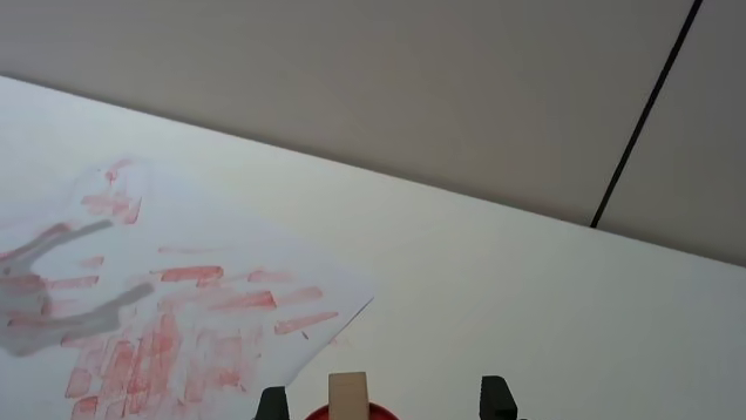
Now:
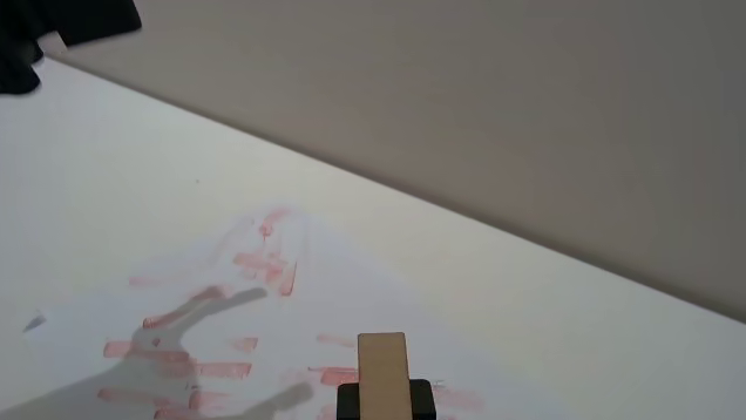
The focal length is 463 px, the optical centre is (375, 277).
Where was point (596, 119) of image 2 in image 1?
[370, 51]
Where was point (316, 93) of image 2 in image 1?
[148, 53]
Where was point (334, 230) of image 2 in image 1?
[176, 170]
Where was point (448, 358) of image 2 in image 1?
[269, 251]
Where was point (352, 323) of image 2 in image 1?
[190, 236]
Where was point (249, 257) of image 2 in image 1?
[95, 198]
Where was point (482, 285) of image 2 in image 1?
[302, 198]
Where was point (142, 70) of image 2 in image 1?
out of view
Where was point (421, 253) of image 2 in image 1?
[252, 180]
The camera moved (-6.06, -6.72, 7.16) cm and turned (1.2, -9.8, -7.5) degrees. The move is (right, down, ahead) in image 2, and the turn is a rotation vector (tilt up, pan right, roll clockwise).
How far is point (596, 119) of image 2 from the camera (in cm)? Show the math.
Match in image 1: (370, 51)
Lens distortion: small
With the camera's turn undone = (370, 51) rotated by (-1.2, 9.8, 7.5) degrees = (479, 65)
Shift in x = 479 - 596 = -117 px
Pixels from centre = 479 - 375 = 104 px
Depth = (focal length × move right - pixels from centre × move ahead) / shift = (463 × (-6.06) - 104 × 7.16) / (-117) = (-2805.78 - 744.64) / (-117) = -3550.42 / (-117) = 30.3 cm
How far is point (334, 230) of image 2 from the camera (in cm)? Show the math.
Match in image 1: (176, 170)
Lens distortion: small
With the camera's turn undone = (176, 170) rotated by (-1.2, 9.8, 7.5) degrees = (279, 167)
Shift in y = 167 - 230 = -63 px
Pixels from centre = 167 - 277 = -110 px
Depth = (focal length × move down - pixels from centre × move ahead) / shift = (463 × (-6.72) - (-110) × 7.16) / (-63) = (-3111.36 - (-787.6)) / (-63) = -2323.76 / (-63) = 36.9 cm
